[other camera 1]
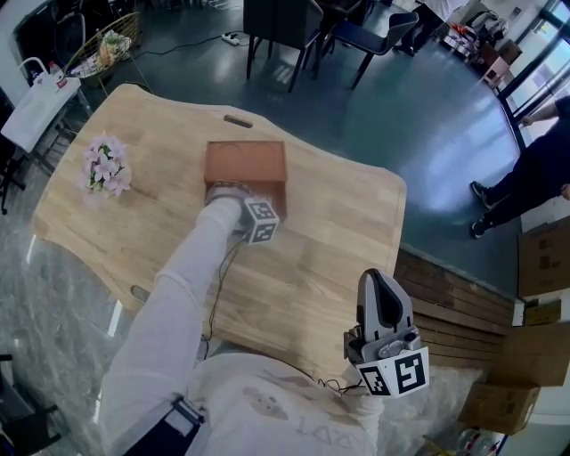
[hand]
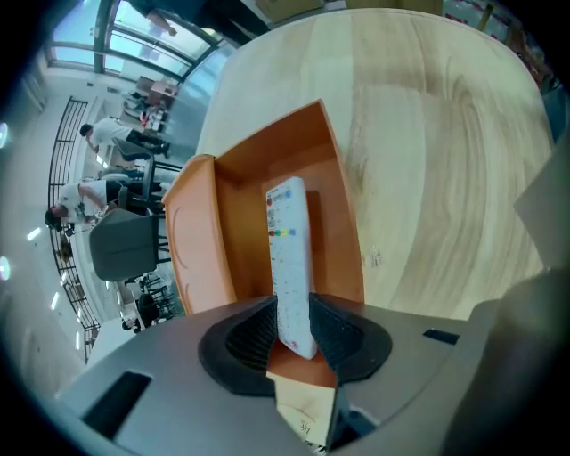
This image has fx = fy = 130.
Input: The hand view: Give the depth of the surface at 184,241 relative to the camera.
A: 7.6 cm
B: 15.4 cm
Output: B
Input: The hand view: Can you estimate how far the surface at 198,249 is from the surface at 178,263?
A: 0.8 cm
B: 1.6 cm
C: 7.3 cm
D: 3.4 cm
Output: C
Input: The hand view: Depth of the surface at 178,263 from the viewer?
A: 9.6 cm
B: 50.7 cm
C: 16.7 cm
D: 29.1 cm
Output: C
